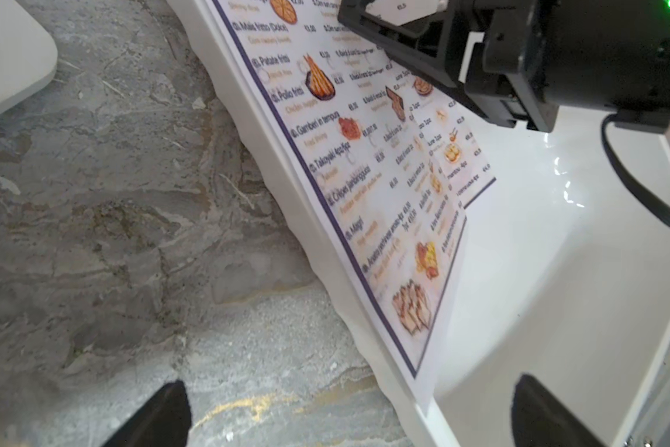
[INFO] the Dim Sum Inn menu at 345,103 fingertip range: 5 inches.
